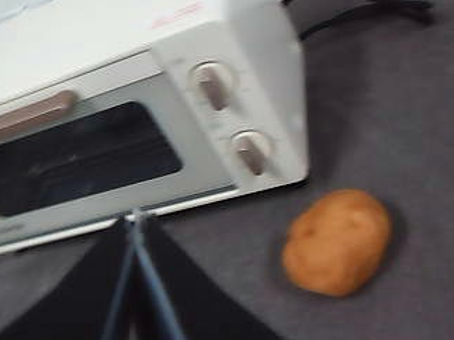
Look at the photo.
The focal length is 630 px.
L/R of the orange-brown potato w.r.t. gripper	right
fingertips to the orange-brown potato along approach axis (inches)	11
